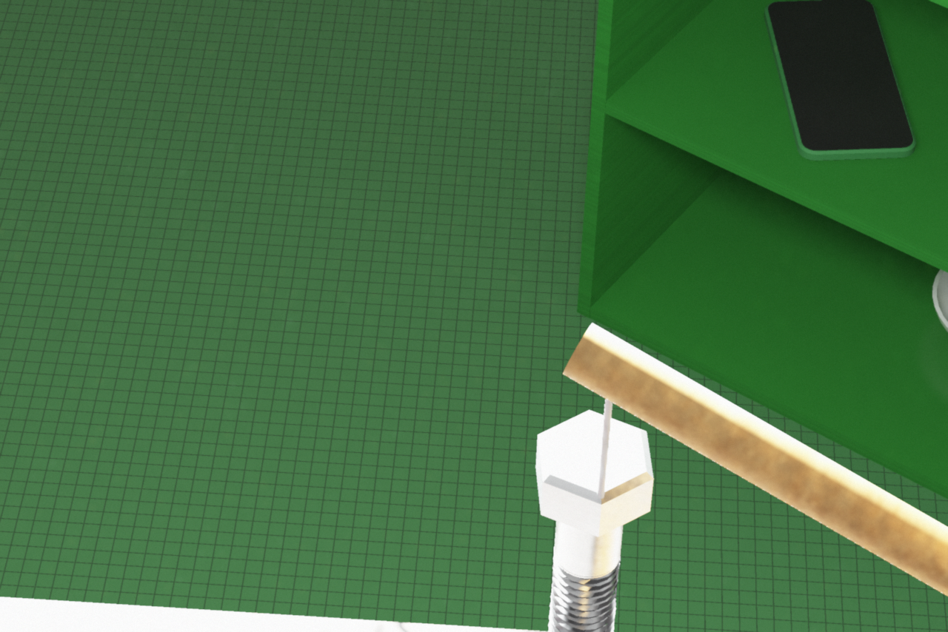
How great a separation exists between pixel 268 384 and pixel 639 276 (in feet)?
0.906

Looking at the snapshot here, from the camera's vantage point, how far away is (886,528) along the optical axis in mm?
521

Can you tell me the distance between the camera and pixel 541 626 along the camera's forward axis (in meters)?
1.578

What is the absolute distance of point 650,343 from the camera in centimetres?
174.9

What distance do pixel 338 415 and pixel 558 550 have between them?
1116 mm

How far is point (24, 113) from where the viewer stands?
1.915 metres

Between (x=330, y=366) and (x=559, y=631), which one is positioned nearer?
(x=559, y=631)

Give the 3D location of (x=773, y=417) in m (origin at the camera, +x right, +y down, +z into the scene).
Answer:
(0.203, 0.068, 1.709)

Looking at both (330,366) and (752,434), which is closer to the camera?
(752,434)

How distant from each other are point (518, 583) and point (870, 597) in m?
0.223

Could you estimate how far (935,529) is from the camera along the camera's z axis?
1.712 ft

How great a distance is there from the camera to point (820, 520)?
1.725 feet

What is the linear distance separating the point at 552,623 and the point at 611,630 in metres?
0.015

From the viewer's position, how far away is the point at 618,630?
1.577 meters

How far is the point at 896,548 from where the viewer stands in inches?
20.52

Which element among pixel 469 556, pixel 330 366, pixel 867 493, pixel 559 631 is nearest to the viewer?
pixel 867 493

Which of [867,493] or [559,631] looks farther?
[559,631]

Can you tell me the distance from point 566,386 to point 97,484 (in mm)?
324

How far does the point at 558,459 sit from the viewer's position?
0.569 meters

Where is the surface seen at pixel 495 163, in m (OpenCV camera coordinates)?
(0.016, -0.114, 1.886)

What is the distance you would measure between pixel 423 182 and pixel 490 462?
0.281m

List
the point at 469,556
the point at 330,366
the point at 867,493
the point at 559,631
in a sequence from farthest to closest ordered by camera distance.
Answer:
the point at 330,366
the point at 469,556
the point at 559,631
the point at 867,493

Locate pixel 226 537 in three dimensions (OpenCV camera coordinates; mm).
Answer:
(-159, 142, 1624)
